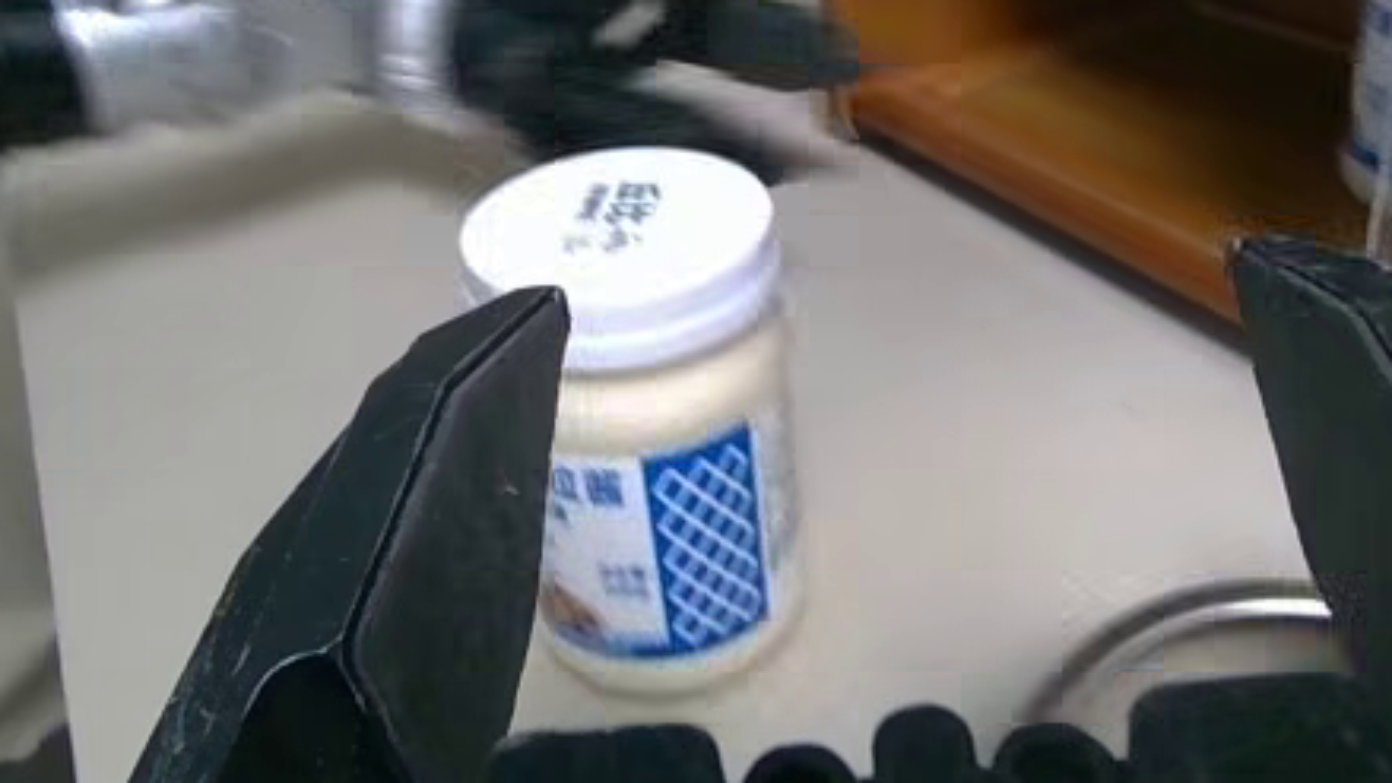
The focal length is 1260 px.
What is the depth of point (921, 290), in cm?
33.9
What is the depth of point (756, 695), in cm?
21.2
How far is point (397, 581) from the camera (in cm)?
7.3
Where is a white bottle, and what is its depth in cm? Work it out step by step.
Location: (670, 578)
Endpoints: (603, 154), (692, 686)
Size in pixels = √((692 − 603)² + (686 − 154)²) = 539 px
Real size ≈ 9.5 cm
Distance = focal length × real size / size in pixels = 1260 × 9.5 / 539 = 22.2 cm
